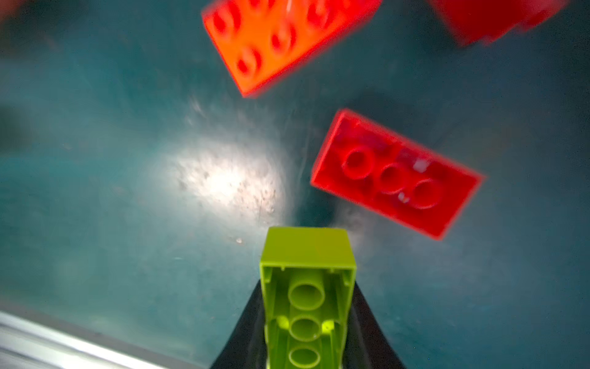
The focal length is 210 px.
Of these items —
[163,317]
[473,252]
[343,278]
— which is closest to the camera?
[343,278]

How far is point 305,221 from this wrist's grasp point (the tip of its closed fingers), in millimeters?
39

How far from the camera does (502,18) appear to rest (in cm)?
7.7

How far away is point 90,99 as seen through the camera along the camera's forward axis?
11.9 centimetres

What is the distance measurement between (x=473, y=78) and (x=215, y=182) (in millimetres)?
145

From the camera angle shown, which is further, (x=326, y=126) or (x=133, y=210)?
(x=133, y=210)

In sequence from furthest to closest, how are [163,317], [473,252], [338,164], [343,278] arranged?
[163,317], [473,252], [338,164], [343,278]

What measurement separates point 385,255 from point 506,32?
0.119 metres

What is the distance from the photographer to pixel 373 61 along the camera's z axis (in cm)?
10.1

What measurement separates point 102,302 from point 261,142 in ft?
0.580

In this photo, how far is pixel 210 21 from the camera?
0.087 m

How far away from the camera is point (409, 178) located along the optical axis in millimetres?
95

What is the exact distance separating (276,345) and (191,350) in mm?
127

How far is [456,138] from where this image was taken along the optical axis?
0.107m

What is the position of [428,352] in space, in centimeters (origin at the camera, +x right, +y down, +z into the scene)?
(9.2, 11.8, 14.3)

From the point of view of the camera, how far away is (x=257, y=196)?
0.410 feet

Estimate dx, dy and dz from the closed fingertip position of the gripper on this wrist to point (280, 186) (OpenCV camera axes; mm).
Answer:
(-8, -41, 28)

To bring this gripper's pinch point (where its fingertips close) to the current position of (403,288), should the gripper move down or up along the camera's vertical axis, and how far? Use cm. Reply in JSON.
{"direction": "down", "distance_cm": 2.0}

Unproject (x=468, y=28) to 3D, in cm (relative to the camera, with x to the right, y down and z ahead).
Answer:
(7.5, -5.7, 8.9)

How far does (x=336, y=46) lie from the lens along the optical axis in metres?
0.101

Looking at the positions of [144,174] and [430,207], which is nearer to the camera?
[430,207]

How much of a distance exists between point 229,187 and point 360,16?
0.105 m

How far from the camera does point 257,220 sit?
0.129 meters

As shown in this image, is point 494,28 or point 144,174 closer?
point 494,28

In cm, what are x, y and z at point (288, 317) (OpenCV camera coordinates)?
(-0.3, 5.4, 8.0)

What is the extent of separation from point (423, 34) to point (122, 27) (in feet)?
0.495

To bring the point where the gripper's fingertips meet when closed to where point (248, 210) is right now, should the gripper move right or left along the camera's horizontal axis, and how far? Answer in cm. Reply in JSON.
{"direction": "left", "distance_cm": 2.8}
